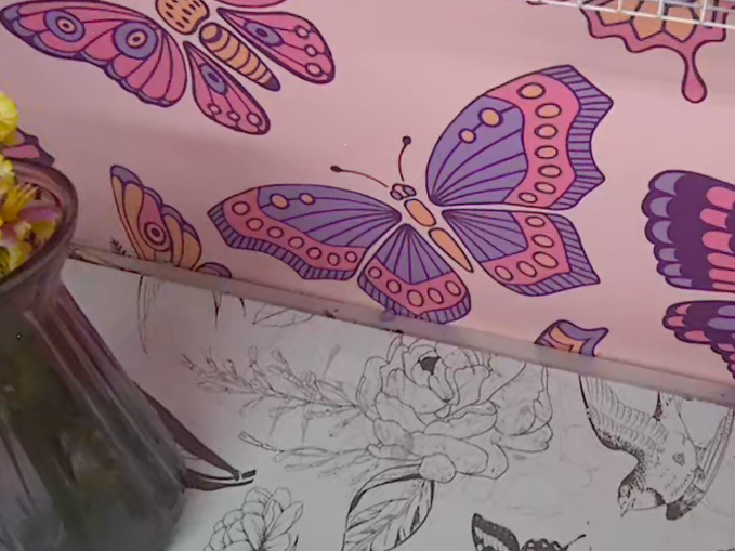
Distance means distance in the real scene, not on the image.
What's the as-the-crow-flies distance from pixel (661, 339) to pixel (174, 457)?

332 mm

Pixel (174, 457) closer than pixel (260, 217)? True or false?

true

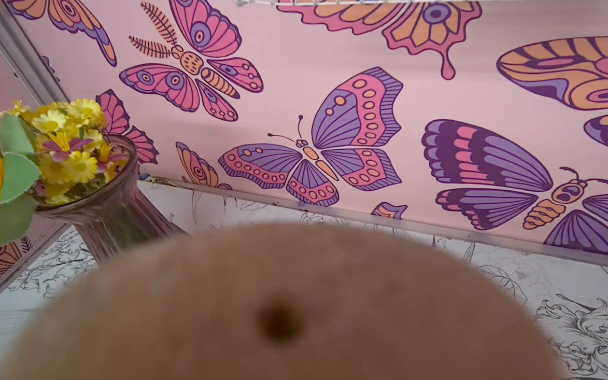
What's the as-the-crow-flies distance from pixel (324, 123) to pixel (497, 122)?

214 mm

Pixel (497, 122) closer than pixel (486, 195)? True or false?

true

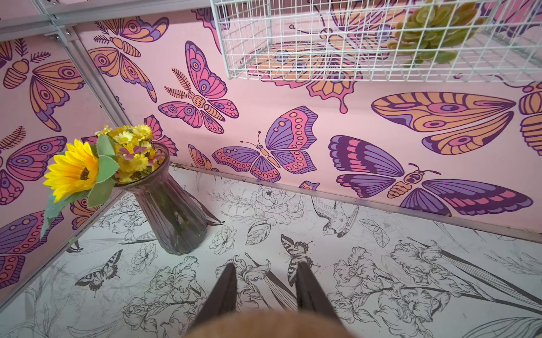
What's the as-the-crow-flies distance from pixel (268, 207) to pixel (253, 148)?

148 mm

